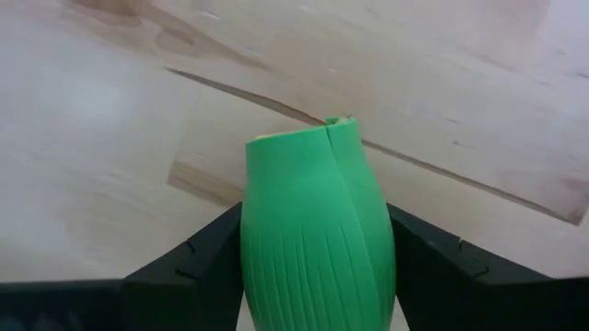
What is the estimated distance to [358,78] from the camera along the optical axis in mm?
113

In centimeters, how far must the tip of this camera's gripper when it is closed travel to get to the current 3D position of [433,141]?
5.1

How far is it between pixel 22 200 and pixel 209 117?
94 millimetres

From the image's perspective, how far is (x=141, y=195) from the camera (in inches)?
4.96

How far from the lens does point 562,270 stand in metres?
0.11

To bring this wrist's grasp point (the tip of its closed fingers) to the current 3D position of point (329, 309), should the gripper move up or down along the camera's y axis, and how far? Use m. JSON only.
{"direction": "down", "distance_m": 0.017}

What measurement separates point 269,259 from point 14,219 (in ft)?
0.43

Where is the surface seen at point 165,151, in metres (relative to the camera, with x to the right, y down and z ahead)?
(-0.052, -0.006, 0.123)

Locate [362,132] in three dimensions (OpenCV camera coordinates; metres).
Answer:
(0.026, -0.012, 0.115)

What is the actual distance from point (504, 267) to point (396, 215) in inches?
1.31

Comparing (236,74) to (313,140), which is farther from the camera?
(236,74)

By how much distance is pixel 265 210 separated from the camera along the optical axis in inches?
3.16

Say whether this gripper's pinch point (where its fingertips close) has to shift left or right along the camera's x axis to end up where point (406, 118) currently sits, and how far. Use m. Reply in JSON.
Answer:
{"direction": "right", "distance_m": 0.032}

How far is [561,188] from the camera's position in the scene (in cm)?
11.1

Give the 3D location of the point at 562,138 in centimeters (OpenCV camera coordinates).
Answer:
(9.9, -1.0, 10.9)

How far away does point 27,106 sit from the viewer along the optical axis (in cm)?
12.7

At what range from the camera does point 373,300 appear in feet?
0.25

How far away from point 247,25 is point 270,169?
2.57 inches

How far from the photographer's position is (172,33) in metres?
0.12

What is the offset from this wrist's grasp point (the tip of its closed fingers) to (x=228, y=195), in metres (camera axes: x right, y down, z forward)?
(-0.037, -0.006, 0.013)

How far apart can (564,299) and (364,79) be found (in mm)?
89

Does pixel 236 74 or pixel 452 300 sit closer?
pixel 452 300

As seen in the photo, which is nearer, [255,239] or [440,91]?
[255,239]

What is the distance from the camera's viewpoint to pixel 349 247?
7.5cm

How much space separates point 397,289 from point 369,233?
24 millimetres
